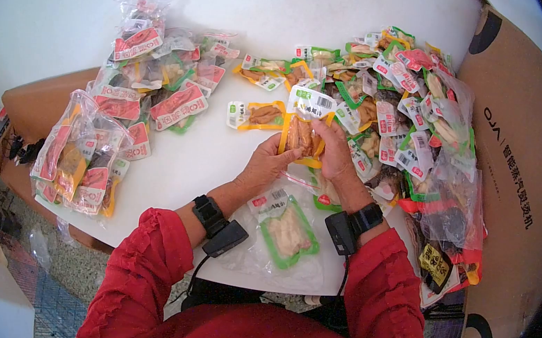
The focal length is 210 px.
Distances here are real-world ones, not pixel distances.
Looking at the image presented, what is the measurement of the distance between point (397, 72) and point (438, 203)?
0.29 metres

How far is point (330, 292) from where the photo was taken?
29.4cm

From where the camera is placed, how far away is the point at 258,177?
13.09 inches

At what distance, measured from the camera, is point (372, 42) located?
0.42 meters

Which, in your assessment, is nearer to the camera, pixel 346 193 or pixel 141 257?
pixel 141 257

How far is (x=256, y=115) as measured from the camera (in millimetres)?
461

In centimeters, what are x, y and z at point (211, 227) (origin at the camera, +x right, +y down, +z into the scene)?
(-8.9, 9.1, 30.8)

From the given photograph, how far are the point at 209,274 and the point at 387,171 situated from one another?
1.289 feet

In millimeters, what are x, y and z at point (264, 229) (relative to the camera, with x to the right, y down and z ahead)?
(-10, 99, 342)

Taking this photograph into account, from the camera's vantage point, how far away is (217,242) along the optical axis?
30.6 centimetres

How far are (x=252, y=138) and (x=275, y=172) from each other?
5.20 inches

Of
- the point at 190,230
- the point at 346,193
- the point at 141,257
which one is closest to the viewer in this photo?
the point at 141,257

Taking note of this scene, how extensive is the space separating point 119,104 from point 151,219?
31.0 centimetres

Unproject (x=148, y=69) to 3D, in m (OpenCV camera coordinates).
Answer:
(-0.292, -0.240, 0.412)

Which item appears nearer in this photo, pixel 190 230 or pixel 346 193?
pixel 190 230

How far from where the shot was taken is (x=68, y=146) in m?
0.29

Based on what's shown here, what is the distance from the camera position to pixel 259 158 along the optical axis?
348 millimetres

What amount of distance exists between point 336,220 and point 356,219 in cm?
3.2

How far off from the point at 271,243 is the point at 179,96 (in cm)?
38.6

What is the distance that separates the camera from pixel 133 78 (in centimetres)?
41.0

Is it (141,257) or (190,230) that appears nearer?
(141,257)

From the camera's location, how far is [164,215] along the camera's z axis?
0.28 m

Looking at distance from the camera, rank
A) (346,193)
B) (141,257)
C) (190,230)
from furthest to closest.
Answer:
1. (346,193)
2. (190,230)
3. (141,257)
